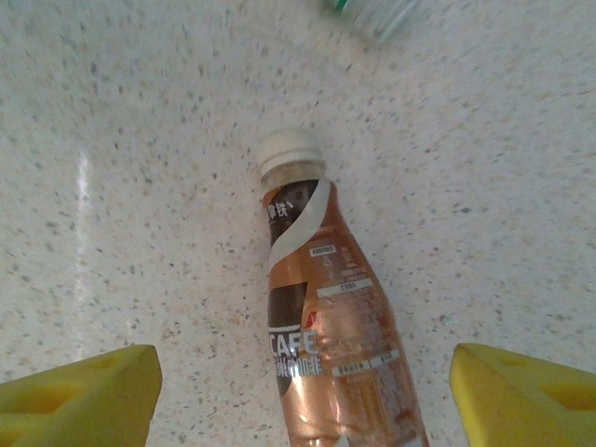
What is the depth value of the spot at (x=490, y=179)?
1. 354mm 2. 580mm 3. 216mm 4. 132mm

3.

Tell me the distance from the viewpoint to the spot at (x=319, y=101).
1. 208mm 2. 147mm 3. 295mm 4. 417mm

1.

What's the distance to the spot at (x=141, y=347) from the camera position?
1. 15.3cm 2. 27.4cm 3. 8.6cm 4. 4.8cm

3.

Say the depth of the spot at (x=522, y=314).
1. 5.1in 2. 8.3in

2.

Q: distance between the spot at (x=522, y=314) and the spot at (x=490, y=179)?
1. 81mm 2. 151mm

1.

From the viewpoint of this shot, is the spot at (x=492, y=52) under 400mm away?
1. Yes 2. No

1.

